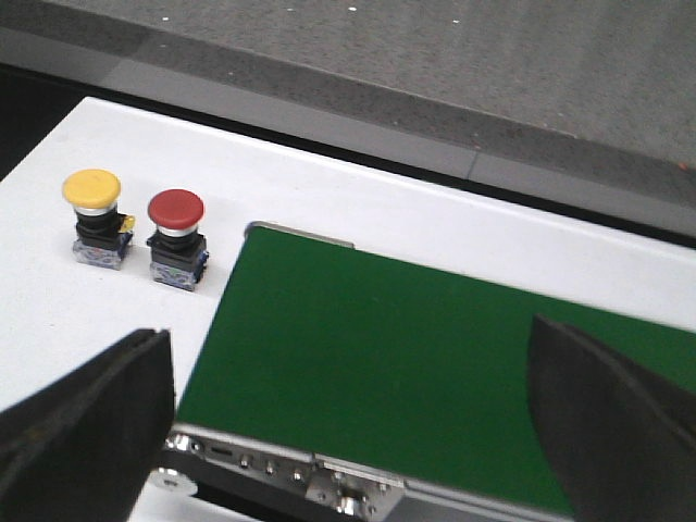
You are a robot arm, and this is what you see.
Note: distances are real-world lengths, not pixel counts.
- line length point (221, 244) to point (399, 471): 0.251 metres.
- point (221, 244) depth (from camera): 0.461 metres.
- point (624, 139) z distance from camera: 0.507 metres.
